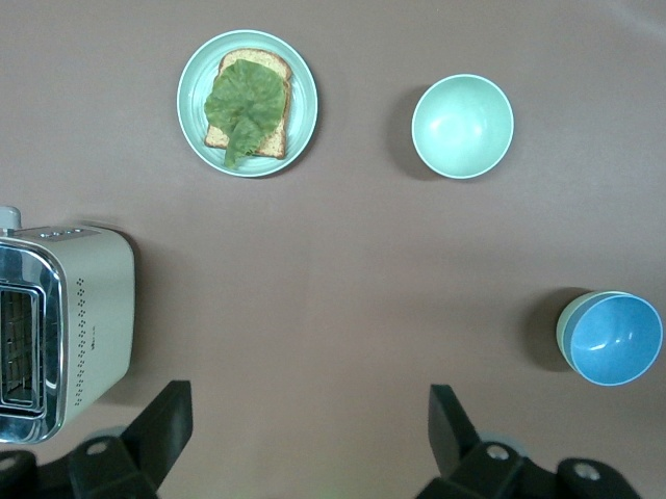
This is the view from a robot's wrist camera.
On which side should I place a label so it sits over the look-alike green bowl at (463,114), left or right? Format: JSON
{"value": "right"}

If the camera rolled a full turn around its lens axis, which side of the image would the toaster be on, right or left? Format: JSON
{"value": "left"}

